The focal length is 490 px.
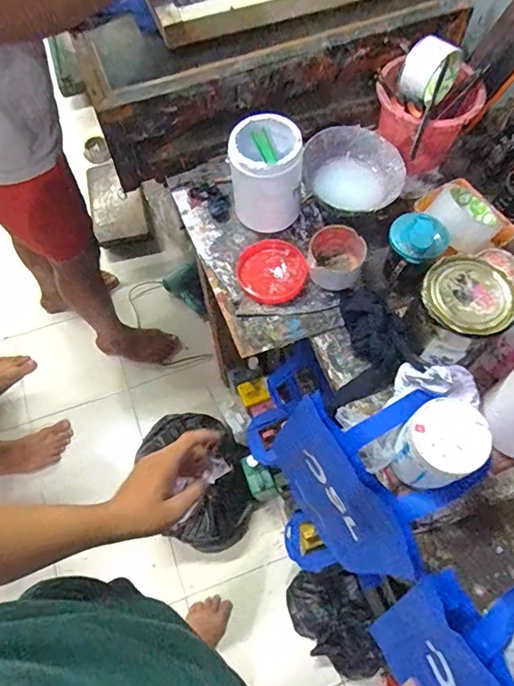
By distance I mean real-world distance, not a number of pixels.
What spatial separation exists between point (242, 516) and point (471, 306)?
3.126ft

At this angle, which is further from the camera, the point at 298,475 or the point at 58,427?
the point at 58,427

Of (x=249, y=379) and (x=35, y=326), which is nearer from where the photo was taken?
(x=249, y=379)

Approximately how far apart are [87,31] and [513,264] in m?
0.717

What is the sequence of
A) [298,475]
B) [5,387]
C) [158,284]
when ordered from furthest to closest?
1. [158,284]
2. [5,387]
3. [298,475]

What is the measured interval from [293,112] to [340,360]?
44.2 cm

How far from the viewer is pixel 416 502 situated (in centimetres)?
58.7

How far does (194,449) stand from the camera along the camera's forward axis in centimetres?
53.8

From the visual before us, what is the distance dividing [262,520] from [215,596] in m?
0.222

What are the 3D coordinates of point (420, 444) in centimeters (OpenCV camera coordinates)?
(17.4, 10.8, 51.9)

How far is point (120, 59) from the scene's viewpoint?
2.744 feet

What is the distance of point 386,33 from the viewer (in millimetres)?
768

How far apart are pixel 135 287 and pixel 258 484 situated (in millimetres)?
840

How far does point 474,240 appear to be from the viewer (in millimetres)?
691

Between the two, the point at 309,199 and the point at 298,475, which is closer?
the point at 309,199

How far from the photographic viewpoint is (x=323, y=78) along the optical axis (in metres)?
0.792

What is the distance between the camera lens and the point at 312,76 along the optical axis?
0.781m

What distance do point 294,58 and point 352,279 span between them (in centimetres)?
34.8

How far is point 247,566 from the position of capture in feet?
4.270

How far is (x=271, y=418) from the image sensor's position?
1.199 meters

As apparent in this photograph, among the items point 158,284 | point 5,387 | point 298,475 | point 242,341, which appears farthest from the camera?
point 158,284

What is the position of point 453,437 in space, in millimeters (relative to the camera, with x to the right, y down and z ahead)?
(206, 99, 512)

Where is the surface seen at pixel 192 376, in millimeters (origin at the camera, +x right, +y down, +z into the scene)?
(-200, 104, 1517)
